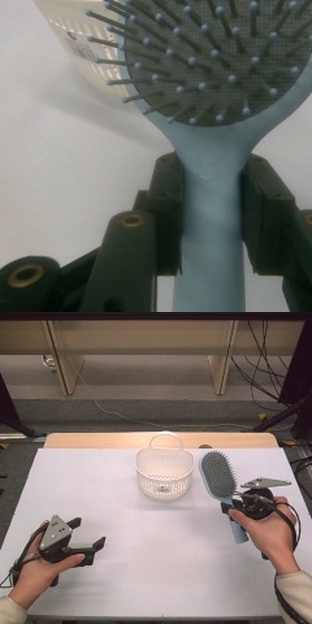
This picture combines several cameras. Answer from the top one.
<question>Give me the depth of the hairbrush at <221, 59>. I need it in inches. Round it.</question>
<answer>3 inches</answer>
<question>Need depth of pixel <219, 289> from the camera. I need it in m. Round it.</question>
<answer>0.08 meters</answer>
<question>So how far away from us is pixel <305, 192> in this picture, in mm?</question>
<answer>189 millimeters</answer>
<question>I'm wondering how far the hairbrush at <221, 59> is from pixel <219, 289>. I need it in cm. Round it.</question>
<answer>7 centimeters</answer>
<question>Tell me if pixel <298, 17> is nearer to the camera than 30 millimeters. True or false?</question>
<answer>False</answer>
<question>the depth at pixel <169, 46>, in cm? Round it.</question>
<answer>8 centimeters</answer>
